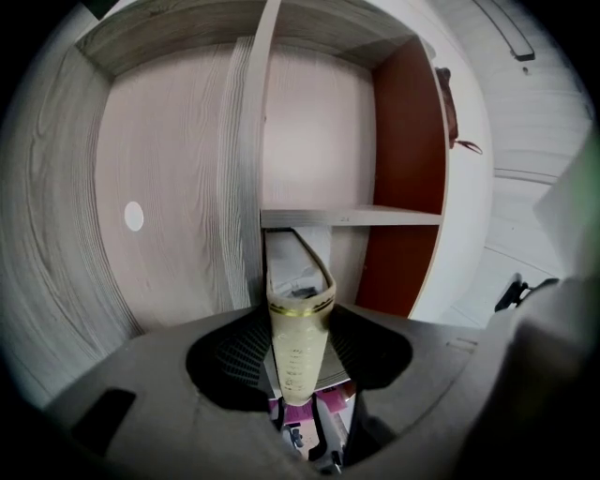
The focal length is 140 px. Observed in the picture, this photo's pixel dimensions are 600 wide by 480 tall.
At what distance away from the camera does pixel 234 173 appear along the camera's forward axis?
17.4 cm

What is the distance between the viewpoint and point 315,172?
0.688 feet

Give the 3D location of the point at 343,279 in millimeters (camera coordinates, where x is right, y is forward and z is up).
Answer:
(89, 284, -89)

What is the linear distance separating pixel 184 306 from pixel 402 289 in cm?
39.0

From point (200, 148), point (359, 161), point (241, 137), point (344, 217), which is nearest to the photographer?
point (241, 137)

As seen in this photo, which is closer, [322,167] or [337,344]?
[337,344]

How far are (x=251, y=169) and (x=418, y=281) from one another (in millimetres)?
236

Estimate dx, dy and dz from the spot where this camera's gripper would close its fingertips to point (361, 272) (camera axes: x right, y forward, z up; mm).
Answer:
(123, 179, -23)

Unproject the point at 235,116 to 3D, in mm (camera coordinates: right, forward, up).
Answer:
(-91, 151, 168)

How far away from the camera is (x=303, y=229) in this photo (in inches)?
9.12

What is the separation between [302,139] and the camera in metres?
0.19

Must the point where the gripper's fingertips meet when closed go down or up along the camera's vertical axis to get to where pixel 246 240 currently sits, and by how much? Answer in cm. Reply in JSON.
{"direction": "up", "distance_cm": 5.2}

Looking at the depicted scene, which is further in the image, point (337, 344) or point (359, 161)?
point (359, 161)

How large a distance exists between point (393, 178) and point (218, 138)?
0.887 ft

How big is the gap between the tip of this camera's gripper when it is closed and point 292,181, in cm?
16.9

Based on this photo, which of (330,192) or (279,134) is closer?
(279,134)

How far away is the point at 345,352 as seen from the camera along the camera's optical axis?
0.07 m

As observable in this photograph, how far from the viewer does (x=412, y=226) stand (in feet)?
0.56

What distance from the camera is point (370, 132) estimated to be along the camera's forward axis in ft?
0.69

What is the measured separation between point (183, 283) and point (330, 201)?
0.29 m

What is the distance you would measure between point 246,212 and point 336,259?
221 mm

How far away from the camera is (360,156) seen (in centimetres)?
21.8

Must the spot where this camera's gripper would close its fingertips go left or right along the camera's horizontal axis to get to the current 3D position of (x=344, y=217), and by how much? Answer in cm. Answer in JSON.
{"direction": "right", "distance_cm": 2.1}

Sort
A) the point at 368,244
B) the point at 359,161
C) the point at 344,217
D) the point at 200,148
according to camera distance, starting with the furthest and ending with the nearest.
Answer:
the point at 368,244 → the point at 359,161 → the point at 200,148 → the point at 344,217

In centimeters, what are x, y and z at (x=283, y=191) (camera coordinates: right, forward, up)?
(-2.6, 20.7, 6.9)

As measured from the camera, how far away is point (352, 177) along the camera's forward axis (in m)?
0.23

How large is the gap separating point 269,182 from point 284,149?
0.05 meters
